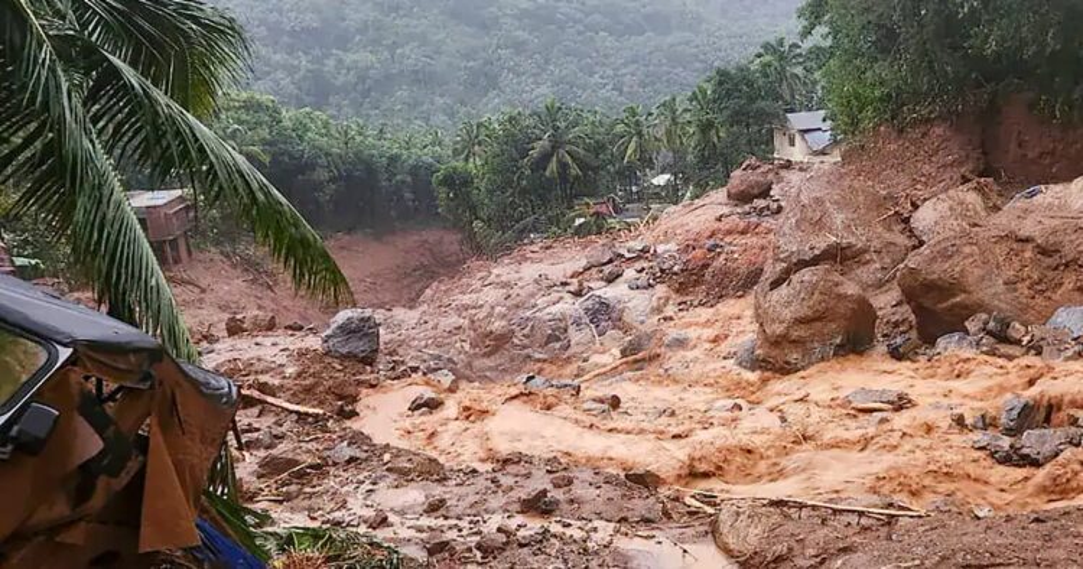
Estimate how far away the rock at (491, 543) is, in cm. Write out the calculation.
Edges: (475, 543), (508, 543)
True span: about 26.2 cm
Span in pixels = 508 - 475 = 33 px
Focal length: about 890 px
Depth = focal length * true span / span in pixels = 890 * 26.2 / 33 = 706.6 cm
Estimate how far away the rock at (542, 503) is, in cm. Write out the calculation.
Edges: (519, 502), (560, 501)
True span: about 38.3 cm
Span in pixels = sqrt((560 - 519)^2 + (502 - 501)^2) = 41 px
Depth = focal length * true span / span in pixels = 890 * 38.3 / 41 = 831.4 cm
